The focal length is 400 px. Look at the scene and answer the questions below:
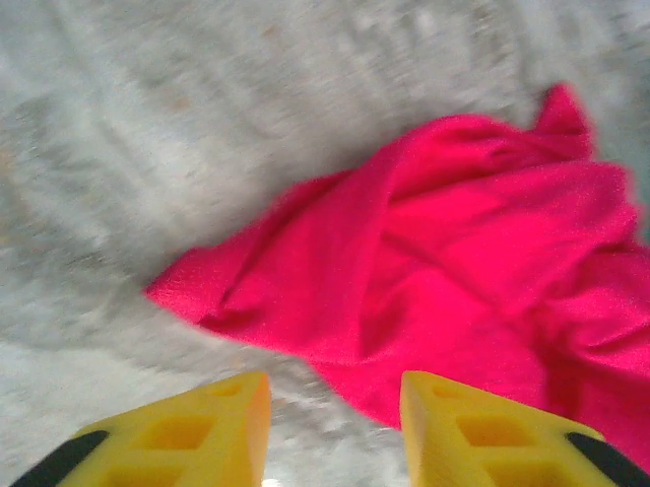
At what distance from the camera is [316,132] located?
0.725 ft

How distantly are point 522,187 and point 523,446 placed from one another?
0.25 meters

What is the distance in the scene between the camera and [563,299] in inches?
11.50

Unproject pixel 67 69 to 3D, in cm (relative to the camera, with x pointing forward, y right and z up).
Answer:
(15.5, -10.3, 6.9)

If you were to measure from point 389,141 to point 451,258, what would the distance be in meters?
0.08

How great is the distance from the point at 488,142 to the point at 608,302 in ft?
0.49

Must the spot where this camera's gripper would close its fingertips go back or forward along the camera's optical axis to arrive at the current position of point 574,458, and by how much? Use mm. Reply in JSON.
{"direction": "back", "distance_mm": 36}

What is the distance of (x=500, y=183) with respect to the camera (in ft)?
0.88

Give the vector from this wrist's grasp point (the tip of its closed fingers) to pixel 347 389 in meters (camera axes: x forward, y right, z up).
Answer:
(0.141, 0.009, -0.050)

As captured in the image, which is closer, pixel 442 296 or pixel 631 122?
pixel 442 296

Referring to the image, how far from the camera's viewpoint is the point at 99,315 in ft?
0.55

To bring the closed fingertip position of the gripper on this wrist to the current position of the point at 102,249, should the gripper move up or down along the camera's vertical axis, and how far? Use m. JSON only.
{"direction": "up", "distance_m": 0.033}

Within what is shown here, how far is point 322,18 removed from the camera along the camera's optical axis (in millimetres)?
218

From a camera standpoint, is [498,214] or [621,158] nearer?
[498,214]

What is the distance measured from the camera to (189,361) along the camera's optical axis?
0.623 feet

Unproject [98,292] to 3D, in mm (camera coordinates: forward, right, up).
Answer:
(166, -97, -20)

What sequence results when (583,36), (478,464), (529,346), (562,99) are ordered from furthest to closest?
(583,36)
(562,99)
(529,346)
(478,464)

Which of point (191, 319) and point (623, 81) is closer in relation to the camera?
point (191, 319)

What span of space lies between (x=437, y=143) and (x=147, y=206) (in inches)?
6.76

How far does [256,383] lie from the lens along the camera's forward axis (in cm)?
8.3

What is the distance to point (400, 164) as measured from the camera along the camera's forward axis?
0.690 ft

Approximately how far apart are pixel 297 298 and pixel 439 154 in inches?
5.32

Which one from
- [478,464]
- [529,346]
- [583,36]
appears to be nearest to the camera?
[478,464]

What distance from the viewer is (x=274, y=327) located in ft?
0.61

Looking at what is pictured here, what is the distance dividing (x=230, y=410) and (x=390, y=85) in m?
0.23

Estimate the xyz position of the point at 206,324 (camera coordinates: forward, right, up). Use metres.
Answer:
(0.183, -0.057, -0.037)

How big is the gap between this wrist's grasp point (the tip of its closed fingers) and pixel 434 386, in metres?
0.02
